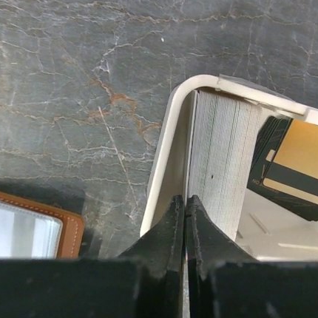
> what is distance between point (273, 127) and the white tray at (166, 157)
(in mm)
98 millimetres
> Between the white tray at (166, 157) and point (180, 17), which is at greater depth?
point (180, 17)
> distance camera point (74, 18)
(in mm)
188 millimetres
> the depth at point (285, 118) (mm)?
215 millimetres
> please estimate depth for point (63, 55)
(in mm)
193 millimetres
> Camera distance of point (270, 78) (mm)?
215 millimetres
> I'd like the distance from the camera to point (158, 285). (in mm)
43 millimetres
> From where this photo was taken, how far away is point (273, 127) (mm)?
216 millimetres
